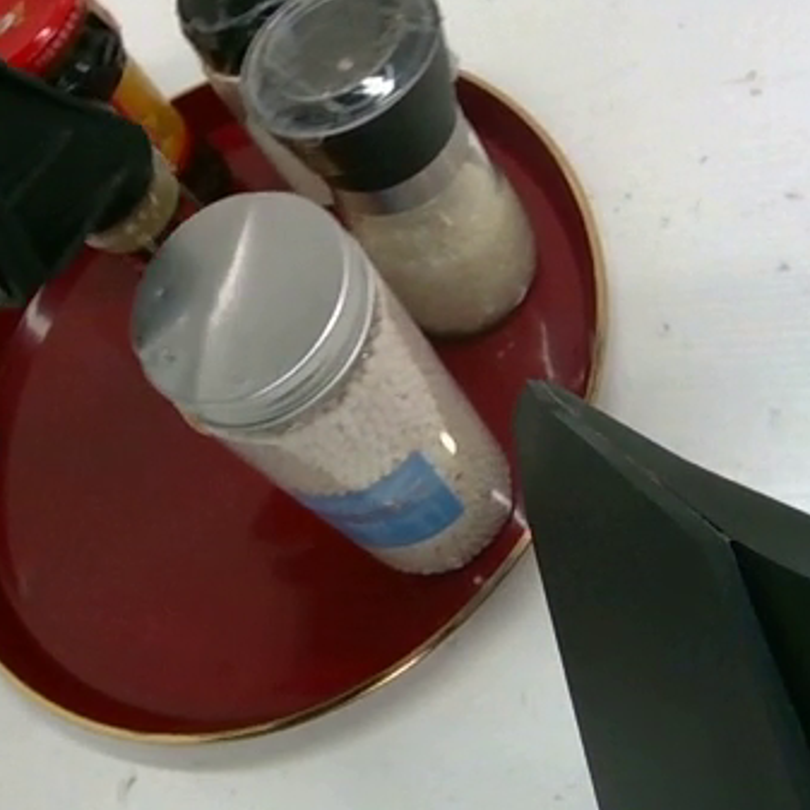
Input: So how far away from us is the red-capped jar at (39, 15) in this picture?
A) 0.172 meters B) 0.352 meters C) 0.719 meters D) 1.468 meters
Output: B) 0.352 meters
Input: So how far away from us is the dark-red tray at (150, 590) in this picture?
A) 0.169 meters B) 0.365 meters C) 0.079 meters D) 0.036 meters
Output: B) 0.365 meters
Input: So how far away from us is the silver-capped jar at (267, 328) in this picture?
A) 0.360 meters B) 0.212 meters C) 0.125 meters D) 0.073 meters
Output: B) 0.212 meters
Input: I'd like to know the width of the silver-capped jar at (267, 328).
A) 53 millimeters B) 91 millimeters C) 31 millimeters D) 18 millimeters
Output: A) 53 millimeters
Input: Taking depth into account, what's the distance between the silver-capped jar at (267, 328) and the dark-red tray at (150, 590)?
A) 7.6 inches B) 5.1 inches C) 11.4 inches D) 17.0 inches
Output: A) 7.6 inches
